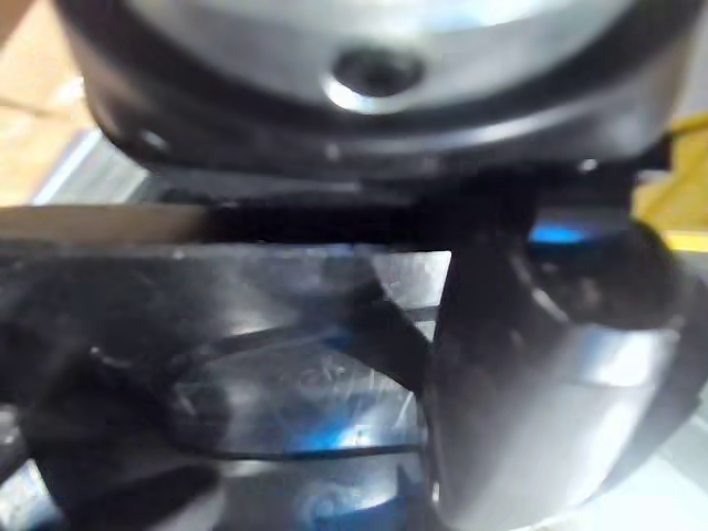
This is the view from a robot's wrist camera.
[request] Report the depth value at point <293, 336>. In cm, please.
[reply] 10.4
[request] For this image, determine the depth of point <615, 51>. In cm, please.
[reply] 4.0
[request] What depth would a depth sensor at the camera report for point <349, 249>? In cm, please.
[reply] 8.3
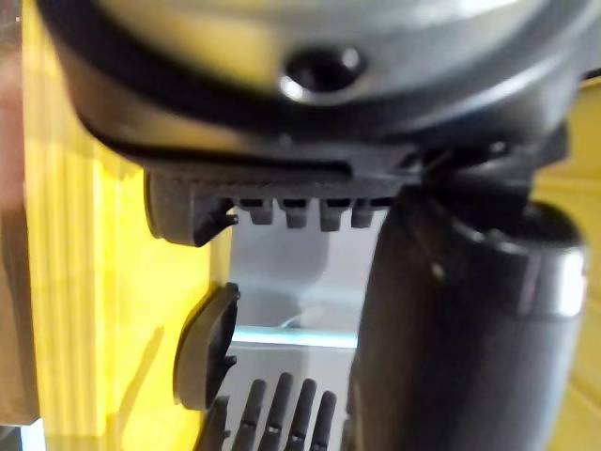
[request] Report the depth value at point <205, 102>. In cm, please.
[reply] 4.9
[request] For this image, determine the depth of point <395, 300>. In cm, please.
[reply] 6.0
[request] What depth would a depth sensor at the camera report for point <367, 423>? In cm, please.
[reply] 7.1
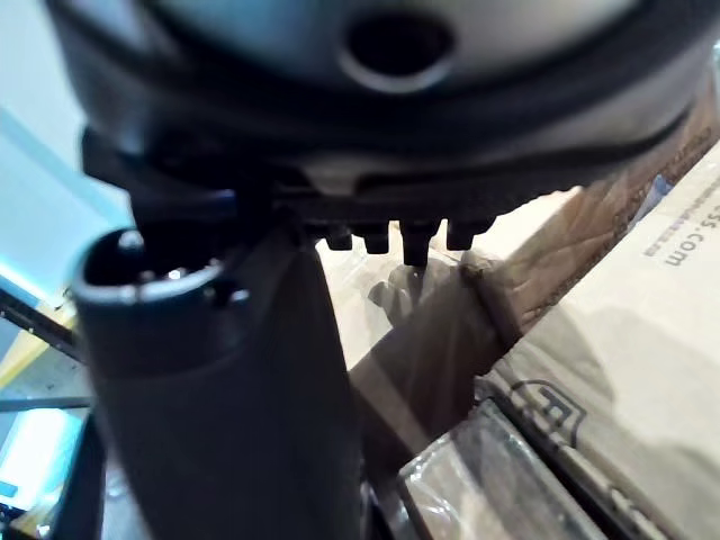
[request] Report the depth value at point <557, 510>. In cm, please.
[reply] 9.4
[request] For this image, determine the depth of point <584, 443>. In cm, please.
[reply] 9.7
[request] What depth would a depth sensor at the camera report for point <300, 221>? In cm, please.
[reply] 6.4
